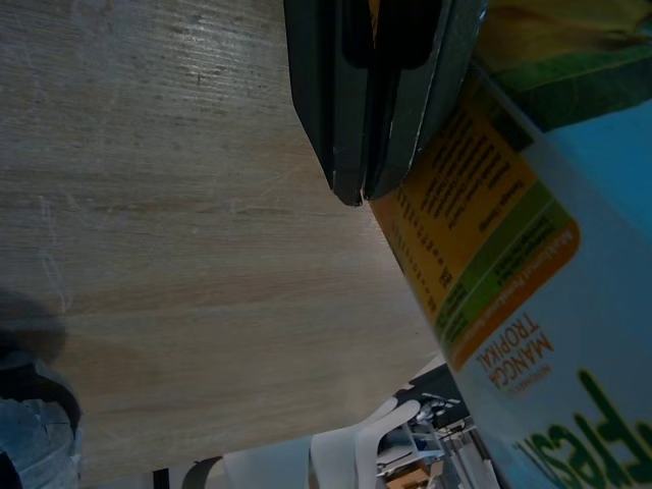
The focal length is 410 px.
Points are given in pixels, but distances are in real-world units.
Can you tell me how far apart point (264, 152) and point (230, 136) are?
2.0 centimetres

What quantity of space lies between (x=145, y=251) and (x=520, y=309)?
22.0cm

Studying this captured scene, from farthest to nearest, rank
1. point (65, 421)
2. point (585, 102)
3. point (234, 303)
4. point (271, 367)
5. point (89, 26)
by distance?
point (271, 367), point (234, 303), point (65, 421), point (89, 26), point (585, 102)

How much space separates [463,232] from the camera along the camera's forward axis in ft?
0.30

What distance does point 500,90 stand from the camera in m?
0.08

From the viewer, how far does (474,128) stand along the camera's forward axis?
82 millimetres

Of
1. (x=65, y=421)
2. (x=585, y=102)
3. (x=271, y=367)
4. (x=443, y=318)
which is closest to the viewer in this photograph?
(x=585, y=102)

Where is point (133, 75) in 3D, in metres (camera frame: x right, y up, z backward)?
(-0.079, 0.072, -0.165)

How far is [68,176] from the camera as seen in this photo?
0.19m

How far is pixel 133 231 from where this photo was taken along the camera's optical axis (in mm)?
230

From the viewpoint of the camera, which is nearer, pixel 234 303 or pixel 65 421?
pixel 65 421

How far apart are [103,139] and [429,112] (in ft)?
0.53

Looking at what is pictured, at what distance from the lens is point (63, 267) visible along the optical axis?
0.771 feet

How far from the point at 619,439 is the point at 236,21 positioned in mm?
177

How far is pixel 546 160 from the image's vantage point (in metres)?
0.07

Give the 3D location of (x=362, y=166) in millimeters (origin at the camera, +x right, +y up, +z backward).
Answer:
(8, 18, -87)

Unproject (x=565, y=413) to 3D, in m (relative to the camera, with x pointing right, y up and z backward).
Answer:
(0.047, -0.032, -0.079)

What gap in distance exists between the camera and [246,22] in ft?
0.53

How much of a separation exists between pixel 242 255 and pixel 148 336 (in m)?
0.11

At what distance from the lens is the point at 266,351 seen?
0.39 metres

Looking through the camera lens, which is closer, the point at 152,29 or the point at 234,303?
the point at 152,29

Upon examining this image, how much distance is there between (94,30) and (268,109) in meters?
0.07
